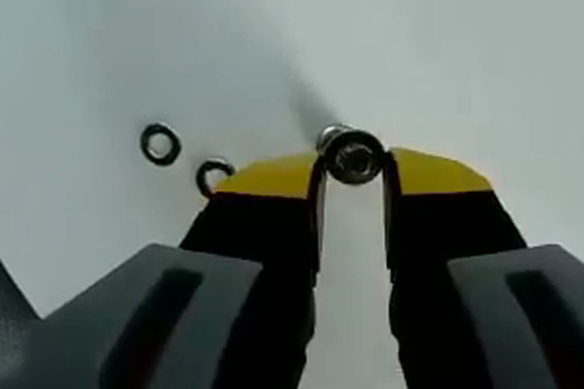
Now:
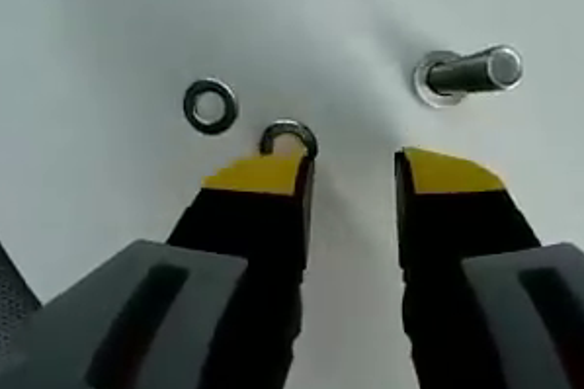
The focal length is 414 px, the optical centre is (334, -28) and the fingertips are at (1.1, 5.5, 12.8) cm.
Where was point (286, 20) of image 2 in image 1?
[221, 83]
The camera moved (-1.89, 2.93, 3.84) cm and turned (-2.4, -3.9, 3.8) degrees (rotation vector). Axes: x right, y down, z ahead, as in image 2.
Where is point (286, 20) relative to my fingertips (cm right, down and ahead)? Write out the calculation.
In image 1: (221, 83)
Lens distortion: too large to triangulate
Depth by eye ≈ 14.2 cm
Right of the camera = (x - centre x) * depth / focal length = (286 - 334) * 14.2 / 414 = -1.6 cm
Down from the camera = (y - centre y) * depth / focal length = (20 - (-28)) * 14.2 / 414 = 1.6 cm
From the fingertips = (right, down, depth) - fingertips = (-1.6, 1.6, 14.2) - (1.1, 5.5, 12.8) = (-2.7, -3.9, 1.4) cm
If I closed now, would that point be between the fingertips? no
